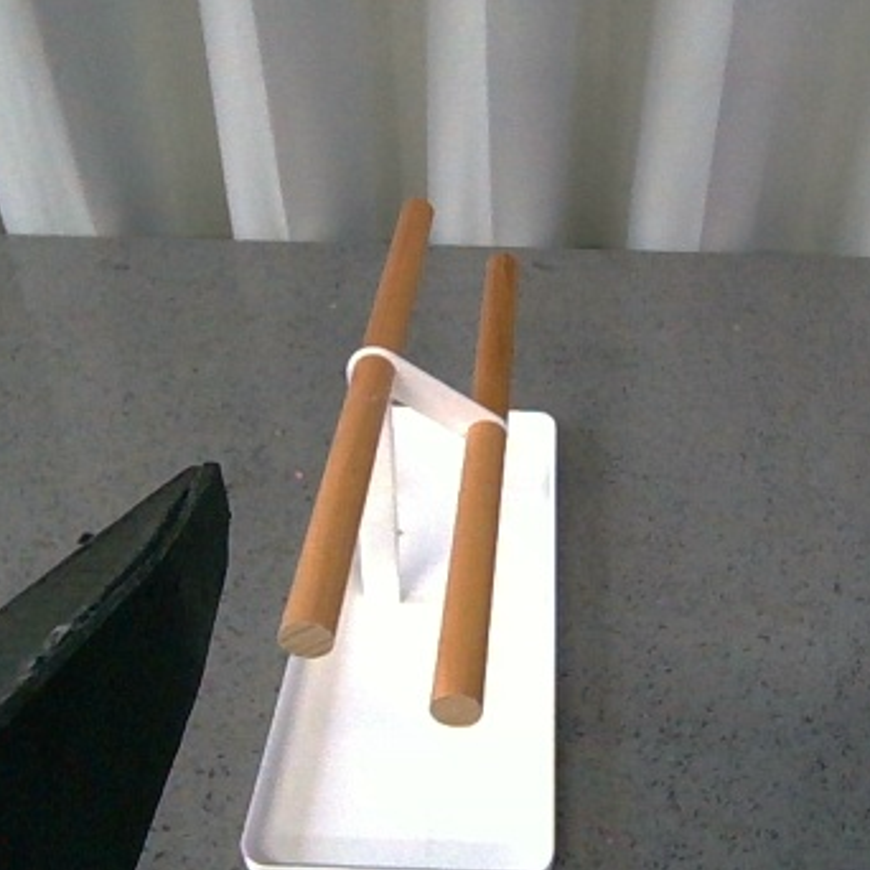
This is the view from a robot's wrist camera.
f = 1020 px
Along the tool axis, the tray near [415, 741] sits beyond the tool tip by 16.7 cm.
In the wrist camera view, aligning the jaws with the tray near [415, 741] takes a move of 5.4 cm left and 26.4 cm down.
